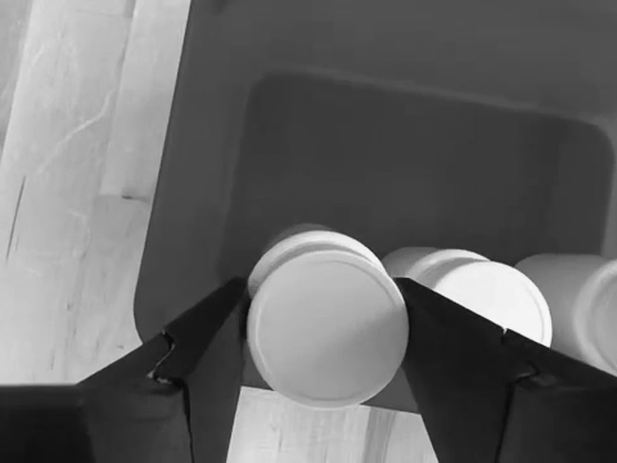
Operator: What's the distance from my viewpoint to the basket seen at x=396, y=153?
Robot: 0.186 m.
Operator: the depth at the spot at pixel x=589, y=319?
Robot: 0.130 m.
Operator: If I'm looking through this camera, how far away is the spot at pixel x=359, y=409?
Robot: 0.181 m.
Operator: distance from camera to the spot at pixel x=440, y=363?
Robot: 0.082 m.
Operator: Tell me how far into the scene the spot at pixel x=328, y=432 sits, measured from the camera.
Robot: 0.180 m.
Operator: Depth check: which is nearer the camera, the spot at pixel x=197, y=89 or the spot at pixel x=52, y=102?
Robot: The spot at pixel x=197, y=89.
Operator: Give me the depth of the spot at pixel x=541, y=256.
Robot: 0.177 m.
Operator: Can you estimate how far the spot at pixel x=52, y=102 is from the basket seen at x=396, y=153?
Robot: 0.156 m.
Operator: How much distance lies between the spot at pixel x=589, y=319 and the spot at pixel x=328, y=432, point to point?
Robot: 0.109 m.
